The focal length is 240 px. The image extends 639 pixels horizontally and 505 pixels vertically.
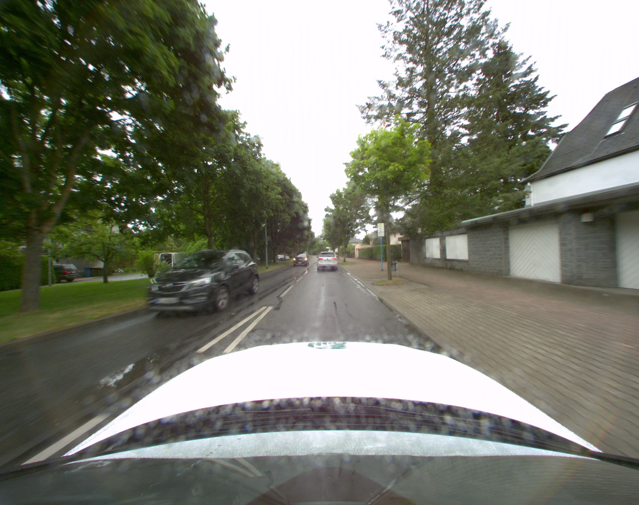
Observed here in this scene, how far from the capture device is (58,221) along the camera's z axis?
276 inches

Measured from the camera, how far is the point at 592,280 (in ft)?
22.6

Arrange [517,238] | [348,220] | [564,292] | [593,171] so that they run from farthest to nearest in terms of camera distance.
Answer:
1. [348,220]
2. [593,171]
3. [517,238]
4. [564,292]

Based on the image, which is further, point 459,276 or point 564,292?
point 459,276

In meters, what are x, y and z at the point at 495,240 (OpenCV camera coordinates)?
(7.47, -0.45, 10.41)

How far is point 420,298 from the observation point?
7104 millimetres

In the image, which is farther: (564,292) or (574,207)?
(574,207)

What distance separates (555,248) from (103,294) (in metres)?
17.5

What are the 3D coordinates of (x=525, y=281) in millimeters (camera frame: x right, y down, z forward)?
(6987, 1041, 8273)

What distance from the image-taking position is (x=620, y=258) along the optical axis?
6656 millimetres

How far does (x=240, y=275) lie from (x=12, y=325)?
4.90m

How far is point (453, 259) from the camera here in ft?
45.1

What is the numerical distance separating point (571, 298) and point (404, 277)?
6860 mm

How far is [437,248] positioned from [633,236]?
31.6ft

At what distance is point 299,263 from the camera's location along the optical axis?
97.0ft

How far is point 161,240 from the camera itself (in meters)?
14.3

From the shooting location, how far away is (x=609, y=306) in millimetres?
4927

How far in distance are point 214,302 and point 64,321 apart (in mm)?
3059

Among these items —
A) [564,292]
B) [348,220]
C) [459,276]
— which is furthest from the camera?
[348,220]

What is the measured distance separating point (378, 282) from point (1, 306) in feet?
47.6

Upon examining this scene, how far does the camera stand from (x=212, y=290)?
6.37 metres

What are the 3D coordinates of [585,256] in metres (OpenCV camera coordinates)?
(7.64, 0.14, 6.99)

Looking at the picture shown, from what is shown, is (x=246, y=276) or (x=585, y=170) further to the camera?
(x=585, y=170)
